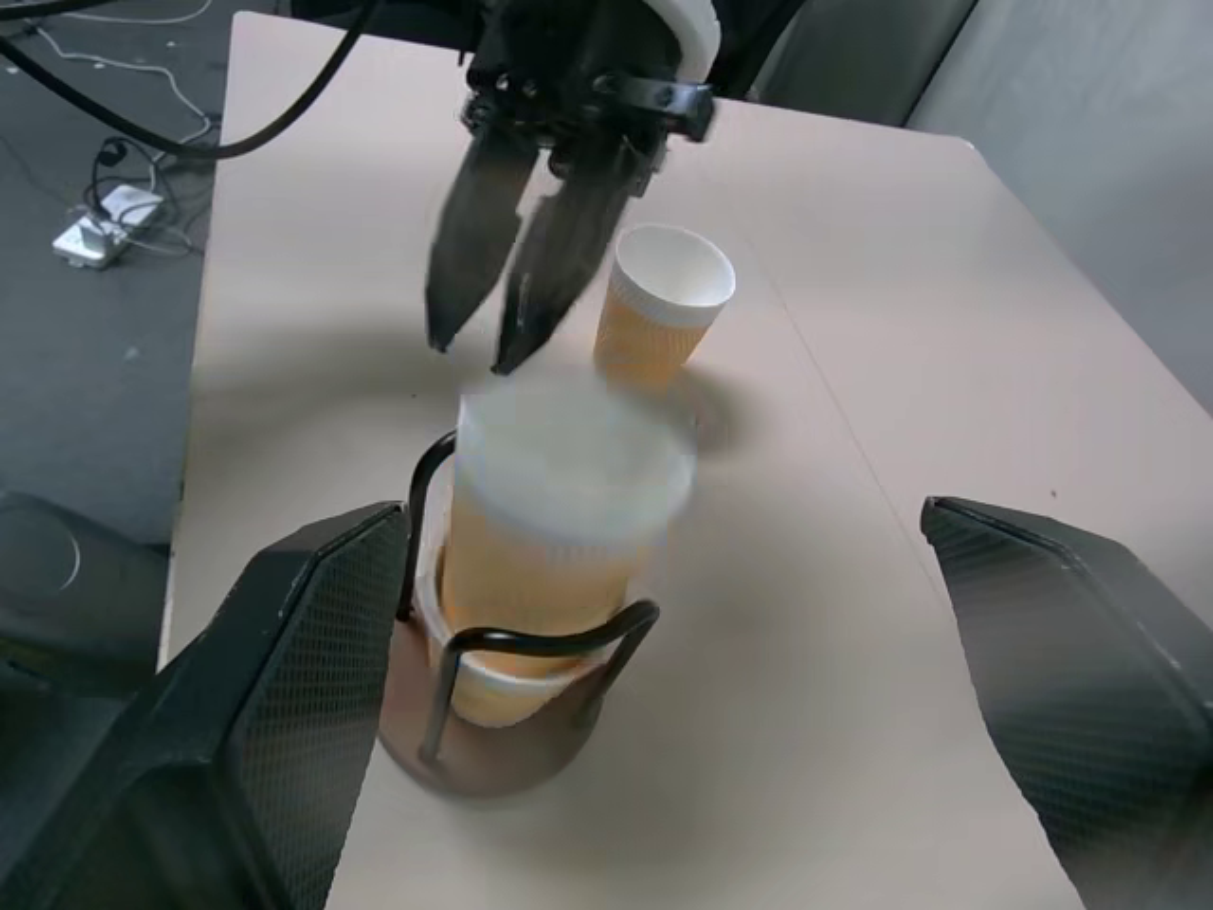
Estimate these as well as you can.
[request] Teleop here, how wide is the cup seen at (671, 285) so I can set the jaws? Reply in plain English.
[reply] Something like 5.8cm.
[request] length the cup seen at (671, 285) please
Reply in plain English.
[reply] Best guess, 9.1cm.
